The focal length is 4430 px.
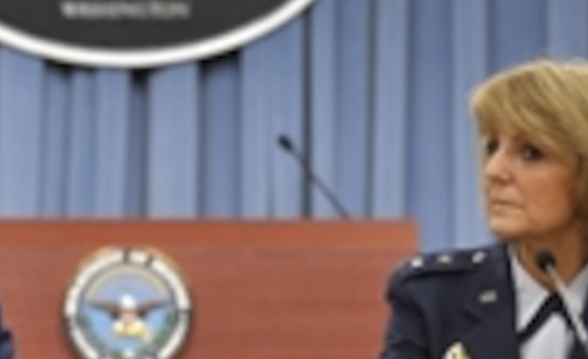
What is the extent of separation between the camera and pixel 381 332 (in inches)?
355

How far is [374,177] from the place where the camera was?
34.5 ft

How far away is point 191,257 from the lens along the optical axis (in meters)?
9.12

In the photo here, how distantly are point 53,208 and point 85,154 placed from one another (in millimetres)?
155

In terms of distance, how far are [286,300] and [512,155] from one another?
3061 mm

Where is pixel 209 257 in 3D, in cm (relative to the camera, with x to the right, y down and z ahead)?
(-17, 16, 913)

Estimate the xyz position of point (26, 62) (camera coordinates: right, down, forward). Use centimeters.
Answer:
(-64, -28, 1056)

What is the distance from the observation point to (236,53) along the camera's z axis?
1063cm

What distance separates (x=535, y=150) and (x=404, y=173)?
14.8 ft

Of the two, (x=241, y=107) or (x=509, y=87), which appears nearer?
(x=509, y=87)

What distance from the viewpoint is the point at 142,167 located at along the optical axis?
1057 cm

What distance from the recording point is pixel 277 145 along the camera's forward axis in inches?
413

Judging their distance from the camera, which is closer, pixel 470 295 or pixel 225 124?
pixel 470 295

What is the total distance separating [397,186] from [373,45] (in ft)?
1.15

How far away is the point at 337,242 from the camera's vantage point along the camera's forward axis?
9138mm

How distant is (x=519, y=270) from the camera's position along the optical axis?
19.9 feet

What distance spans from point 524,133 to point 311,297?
307 centimetres

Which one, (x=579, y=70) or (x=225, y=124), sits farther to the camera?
(x=225, y=124)

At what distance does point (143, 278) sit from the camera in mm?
9040

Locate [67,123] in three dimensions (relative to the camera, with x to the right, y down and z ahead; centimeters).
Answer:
(-54, -13, 1057)

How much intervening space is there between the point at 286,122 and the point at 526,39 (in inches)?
24.3
